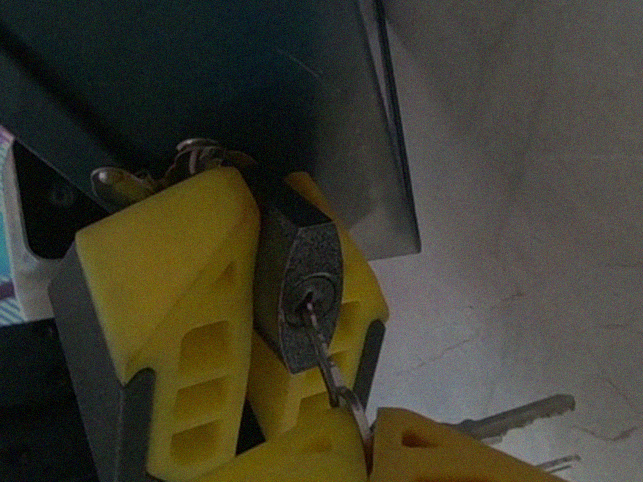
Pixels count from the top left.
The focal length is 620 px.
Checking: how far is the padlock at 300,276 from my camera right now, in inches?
approx. 4.6 inches
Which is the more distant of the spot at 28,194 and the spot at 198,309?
the spot at 28,194
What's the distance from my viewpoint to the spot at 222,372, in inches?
approx. 4.8 inches
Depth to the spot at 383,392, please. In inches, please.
approx. 13.8 inches
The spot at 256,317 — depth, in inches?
approx. 4.9 inches
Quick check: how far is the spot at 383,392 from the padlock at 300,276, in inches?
approx. 9.8 inches
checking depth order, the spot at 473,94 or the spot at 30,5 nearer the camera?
the spot at 30,5
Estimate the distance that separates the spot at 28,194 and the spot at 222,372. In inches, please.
approx. 3.9 inches
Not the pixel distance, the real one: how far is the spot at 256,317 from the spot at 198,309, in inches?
approx. 0.6 inches
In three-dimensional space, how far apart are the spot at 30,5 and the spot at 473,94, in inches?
approx. 5.9 inches
